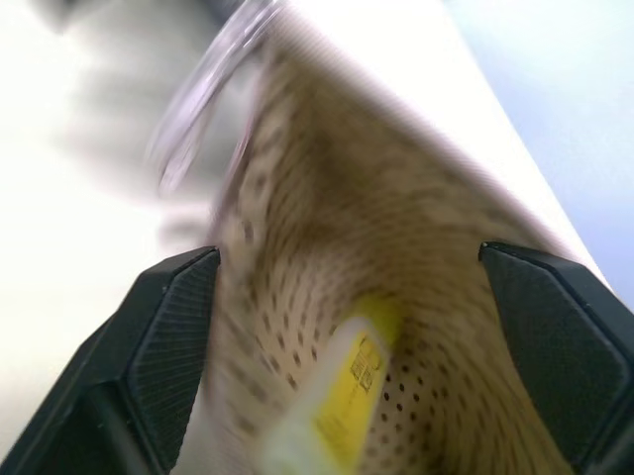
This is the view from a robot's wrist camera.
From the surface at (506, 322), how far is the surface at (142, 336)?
0.076m

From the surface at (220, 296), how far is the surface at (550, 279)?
0.073m

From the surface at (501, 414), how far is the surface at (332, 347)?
0.062m

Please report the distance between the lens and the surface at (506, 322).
0.088m

